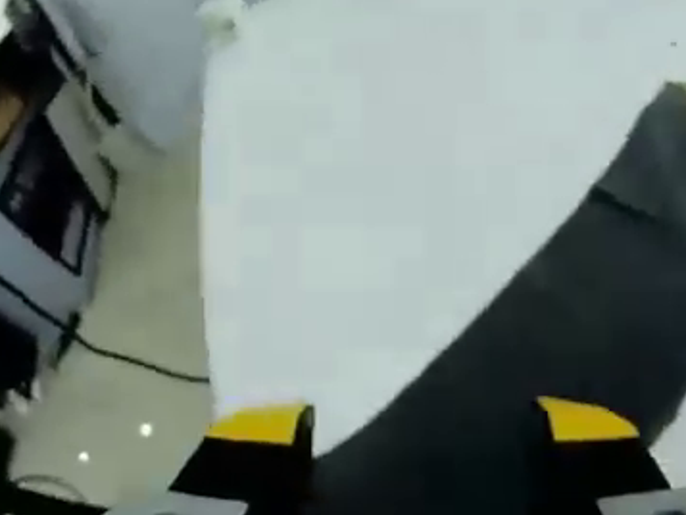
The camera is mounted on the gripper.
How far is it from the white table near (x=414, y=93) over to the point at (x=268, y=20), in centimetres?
roughly 41.2 cm

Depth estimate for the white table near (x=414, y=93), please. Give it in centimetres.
roughly 34.4 cm

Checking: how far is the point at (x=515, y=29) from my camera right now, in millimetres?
roughly 353 mm

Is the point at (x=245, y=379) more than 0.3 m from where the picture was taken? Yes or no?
no

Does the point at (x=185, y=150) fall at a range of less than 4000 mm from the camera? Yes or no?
yes

